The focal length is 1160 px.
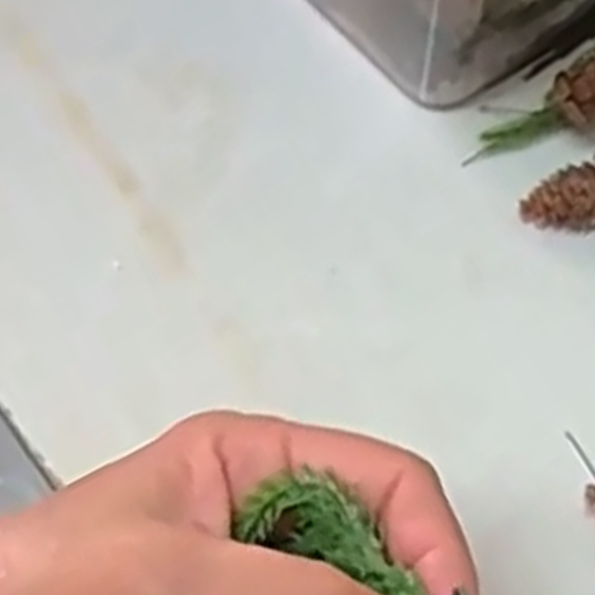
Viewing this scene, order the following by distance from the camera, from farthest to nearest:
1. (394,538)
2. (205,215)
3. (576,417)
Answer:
(205,215)
(576,417)
(394,538)

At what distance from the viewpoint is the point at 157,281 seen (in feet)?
1.345

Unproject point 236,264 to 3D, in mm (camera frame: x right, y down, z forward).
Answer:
(-22, -12, 413)

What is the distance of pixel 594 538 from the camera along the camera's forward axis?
1.193ft

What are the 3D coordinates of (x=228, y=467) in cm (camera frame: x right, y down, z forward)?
(-1.5, 3.6, 25.5)

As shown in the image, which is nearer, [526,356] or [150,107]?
[526,356]

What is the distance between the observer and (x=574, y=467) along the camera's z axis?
37.4cm

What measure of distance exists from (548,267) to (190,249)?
0.127 meters

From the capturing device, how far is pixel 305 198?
1.391 ft

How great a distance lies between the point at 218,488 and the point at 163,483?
1.2 centimetres

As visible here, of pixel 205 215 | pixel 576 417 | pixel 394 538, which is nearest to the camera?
pixel 394 538

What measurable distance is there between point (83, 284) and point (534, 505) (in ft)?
0.554

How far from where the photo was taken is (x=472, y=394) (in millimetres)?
384

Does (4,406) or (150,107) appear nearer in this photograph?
(4,406)

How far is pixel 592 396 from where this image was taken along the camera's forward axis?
38.7cm

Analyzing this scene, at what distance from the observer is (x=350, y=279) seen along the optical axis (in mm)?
407

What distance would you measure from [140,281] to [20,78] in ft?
0.327

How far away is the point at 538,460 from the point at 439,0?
154 mm

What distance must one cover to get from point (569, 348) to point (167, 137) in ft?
0.547

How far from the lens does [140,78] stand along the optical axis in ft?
1.487

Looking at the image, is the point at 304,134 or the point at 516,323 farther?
the point at 304,134

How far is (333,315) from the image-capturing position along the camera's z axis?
399mm

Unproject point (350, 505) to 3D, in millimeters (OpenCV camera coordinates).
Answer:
(11, 43, 248)
